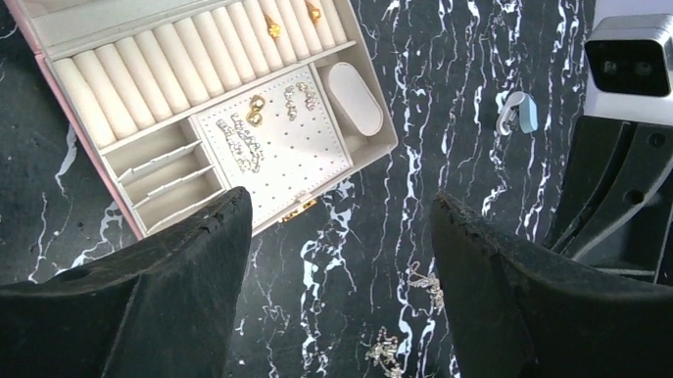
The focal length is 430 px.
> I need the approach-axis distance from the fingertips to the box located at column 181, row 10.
6.9 inches more.
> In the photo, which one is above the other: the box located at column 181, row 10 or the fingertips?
The box located at column 181, row 10 appears above the fingertips in the photo.
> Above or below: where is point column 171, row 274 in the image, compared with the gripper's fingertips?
In the image, point column 171, row 274 is below the gripper's fingertips.
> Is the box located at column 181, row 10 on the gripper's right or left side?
Left.
